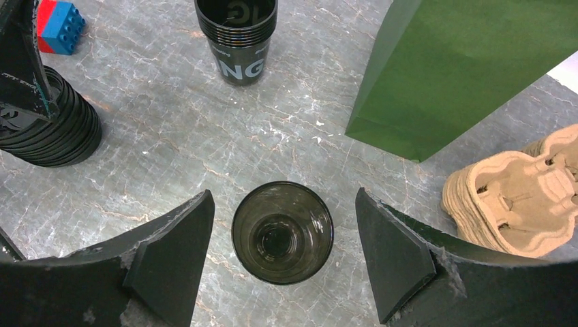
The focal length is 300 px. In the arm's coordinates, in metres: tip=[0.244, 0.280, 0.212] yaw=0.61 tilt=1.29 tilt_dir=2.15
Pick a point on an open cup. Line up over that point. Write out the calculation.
Open cup: pixel (282, 231)
Going straight down, the gripper lands at: (267, 248)
Gap right in the picture ≈ 0.017 m
Gap up in the picture ≈ 0.019 m
Picture right, in the arm's axes = (cos(yaw), sin(yaw)) = (cos(0.61), sin(0.61)) = (0.820, 0.573)
Picture up, in the arm's axes = (-sin(yaw), cos(yaw)) = (-0.573, 0.820)
Move = gap right × picture right + gap up × picture up = 0.017 × (0.820, 0.573) + 0.019 × (-0.573, 0.820) = (0.003, 0.025) m
Goal = tip + move = (0.244, 0.280) + (0.003, 0.025) = (0.247, 0.305) m
Distance to move = √(0.003² + 0.025²) = 0.025 m
Lined up before moving (within 0.02 m)? 0.025 ≥ 0.02, so no
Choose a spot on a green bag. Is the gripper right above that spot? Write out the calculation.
Green bag: pixel (470, 68)
Going straight down, the gripper lands at: (267, 248)
Gap right in the picture ≈ 0.156 m
Gap up in the picture ≈ 0.123 m
Picture right, in the arm's axes = (cos(yaw), sin(yaw)) = (cos(0.61), sin(0.61)) = (0.820, 0.573)
Picture up, in the arm's axes = (-sin(yaw), cos(yaw)) = (-0.573, 0.820)
Move = gap right × picture right + gap up × picture up = 0.156 × (0.820, 0.573) + 0.123 × (-0.573, 0.820) = (0.057, 0.190) m
Goal = tip + move = (0.244, 0.280) + (0.057, 0.190) = (0.301, 0.470) m
Distance to move = √(0.057² + 0.190²) = 0.198 m
Lined up (within 0.02 m)? 0.198 ≥ 0.02, so no
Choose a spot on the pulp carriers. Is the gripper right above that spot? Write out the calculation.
Pulp carriers: pixel (525, 194)
Going straight down, the gripper lands at: (267, 248)
Gap right in the picture ≈ 0.285 m
Gap up in the picture ≈ 0.053 m
Picture right, in the arm's axes = (cos(yaw), sin(yaw)) = (cos(0.61), sin(0.61)) = (0.820, 0.573)
Picture up, in the arm's axes = (-sin(yaw), cos(yaw)) = (-0.573, 0.820)
Move = gap right × picture right + gap up × picture up = 0.285 × (0.820, 0.573) + 0.053 × (-0.573, 0.820) = (0.203, 0.207) m
Goal = tip + move = (0.244, 0.280) + (0.203, 0.207) = (0.447, 0.487) m
Distance to move = √(0.203² + 0.207²) = 0.290 m
Lined up (within 0.02 m)? 0.290 ≥ 0.02, so no
